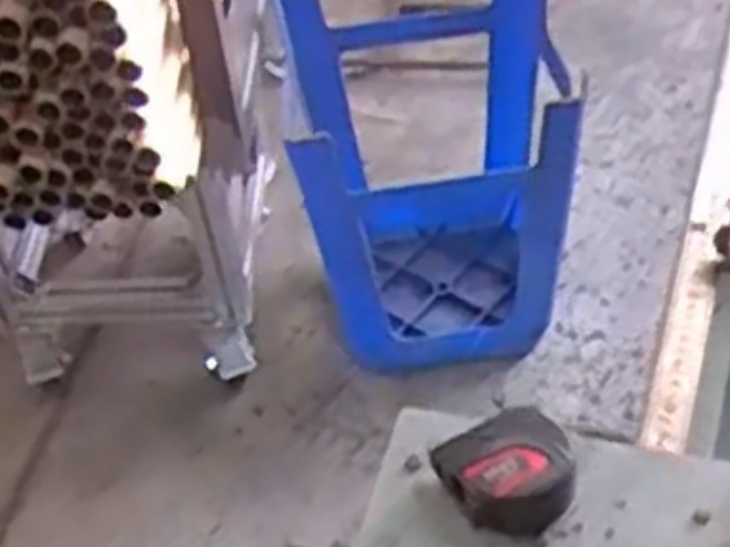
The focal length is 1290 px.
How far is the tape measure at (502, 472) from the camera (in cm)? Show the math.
Opposite edges: (451, 497), (568, 435)
True size ≈ 6.9 cm
Size in the image = √((568 - 451)² + (497 - 435)²) = 132 px
Depth = focal length × true size / size in the image = 1290 × 6.9 / 132 = 67.4 cm
